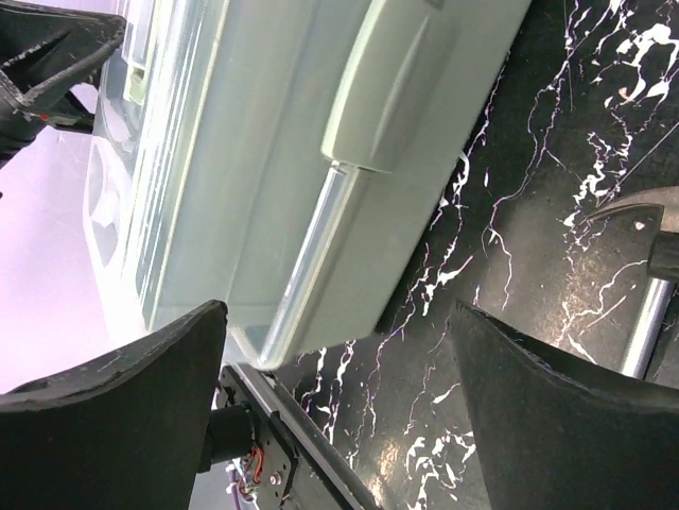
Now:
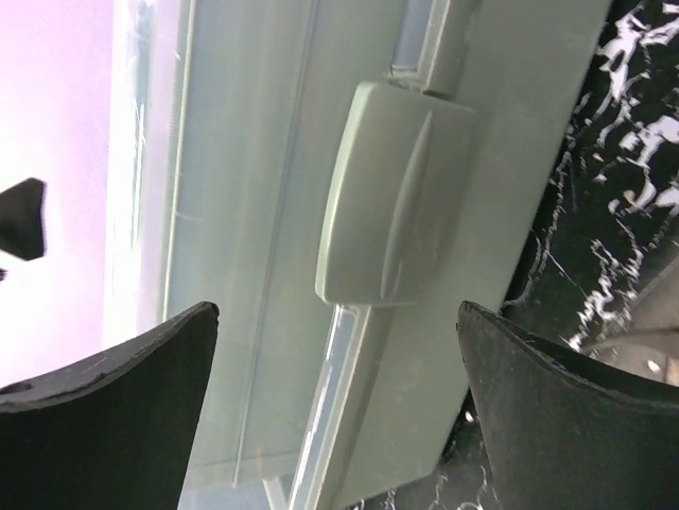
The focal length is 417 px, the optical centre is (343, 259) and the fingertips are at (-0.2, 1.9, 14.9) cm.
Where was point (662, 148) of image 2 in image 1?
[652, 49]
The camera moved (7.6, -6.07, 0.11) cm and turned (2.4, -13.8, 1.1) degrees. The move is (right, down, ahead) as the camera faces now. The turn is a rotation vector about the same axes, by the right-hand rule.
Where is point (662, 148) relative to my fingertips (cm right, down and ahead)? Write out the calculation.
Match in image 1: (652, 49)
Lens distortion: small
Corrected for the turn = (652, 49) rotated by (-2.4, 13.8, -1.1) degrees = (829, 13)
Shift in x = 829 - 662 = 167 px
Pixels from centre = 829 - 343 = 486 px
Depth = (focal length * move right - pixels from centre * move ahead) / shift = (417 * 7.6 - 486 * 0.11) / 167 = (3169.2 - 53.46) / 167 = 3115.74 / 167 = 18.7 cm
Right of the camera: about 14.5 cm
Down from the camera: about -5.1 cm
Offset = (right, down, depth) - fingertips = (14.5, -5.1, 18.7) - (-0.2, 1.9, 14.9) = (14.7, -7.0, 3.8) cm
Between the fingers? no
